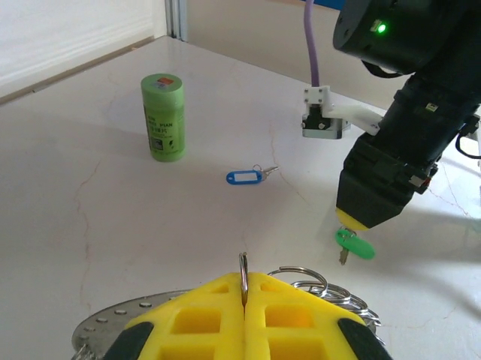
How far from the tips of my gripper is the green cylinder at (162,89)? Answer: 11.8 inches.
